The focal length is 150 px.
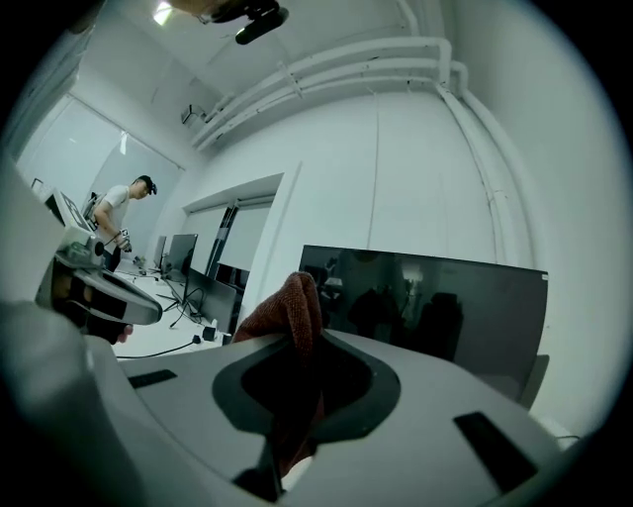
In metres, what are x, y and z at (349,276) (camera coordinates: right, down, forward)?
(0.078, 0.047, 0.319)

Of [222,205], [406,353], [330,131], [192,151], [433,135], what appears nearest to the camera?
[406,353]

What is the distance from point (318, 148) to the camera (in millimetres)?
887

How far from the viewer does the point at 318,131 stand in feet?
3.15

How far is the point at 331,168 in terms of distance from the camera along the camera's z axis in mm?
776

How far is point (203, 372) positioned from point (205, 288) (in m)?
0.99

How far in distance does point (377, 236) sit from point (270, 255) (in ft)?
1.70

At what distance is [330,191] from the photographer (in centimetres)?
72.9

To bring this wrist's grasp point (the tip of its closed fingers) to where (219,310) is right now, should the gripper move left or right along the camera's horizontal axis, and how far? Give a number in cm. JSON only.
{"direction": "left", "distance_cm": 48.7}

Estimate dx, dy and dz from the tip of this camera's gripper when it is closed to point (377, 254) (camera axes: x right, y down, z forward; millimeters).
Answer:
(142, -53, 197)

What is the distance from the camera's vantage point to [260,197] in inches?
48.57

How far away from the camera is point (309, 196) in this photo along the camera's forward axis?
781 mm

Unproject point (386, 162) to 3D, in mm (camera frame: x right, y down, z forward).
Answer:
(367, -467, 644)

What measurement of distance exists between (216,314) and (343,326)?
71.9 cm

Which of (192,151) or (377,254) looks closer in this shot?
(377,254)

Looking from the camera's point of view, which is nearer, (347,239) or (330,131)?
(347,239)

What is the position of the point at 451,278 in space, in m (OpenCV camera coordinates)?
(0.262, 0.045, 0.224)

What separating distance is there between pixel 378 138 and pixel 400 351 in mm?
1039

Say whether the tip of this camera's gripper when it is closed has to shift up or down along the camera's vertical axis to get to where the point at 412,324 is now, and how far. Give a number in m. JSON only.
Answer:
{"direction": "down", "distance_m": 0.079}

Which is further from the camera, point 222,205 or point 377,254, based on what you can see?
point 222,205

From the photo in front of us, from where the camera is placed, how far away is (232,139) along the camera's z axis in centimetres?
192.5

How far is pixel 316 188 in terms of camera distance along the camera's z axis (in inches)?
30.50

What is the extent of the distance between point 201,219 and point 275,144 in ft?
4.49

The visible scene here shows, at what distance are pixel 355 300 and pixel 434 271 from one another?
0.17 m

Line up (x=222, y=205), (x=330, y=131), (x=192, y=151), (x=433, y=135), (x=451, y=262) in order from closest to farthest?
1. (x=451, y=262)
2. (x=433, y=135)
3. (x=330, y=131)
4. (x=222, y=205)
5. (x=192, y=151)

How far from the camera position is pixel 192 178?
6.403 feet

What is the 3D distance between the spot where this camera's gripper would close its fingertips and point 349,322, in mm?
224
